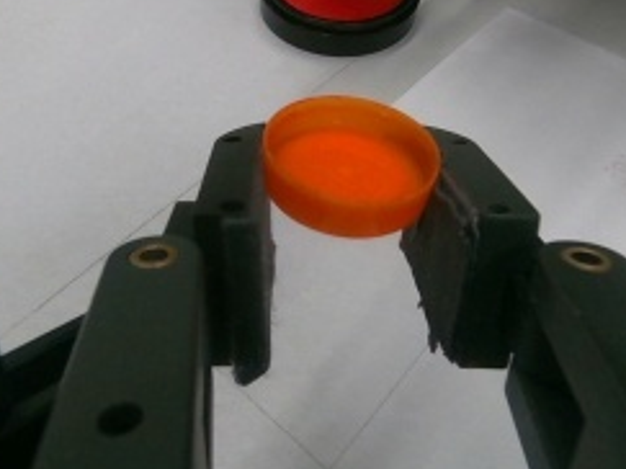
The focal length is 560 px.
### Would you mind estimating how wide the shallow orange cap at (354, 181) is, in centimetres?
About 3.2 cm.

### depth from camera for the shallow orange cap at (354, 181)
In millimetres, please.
About 105 mm.

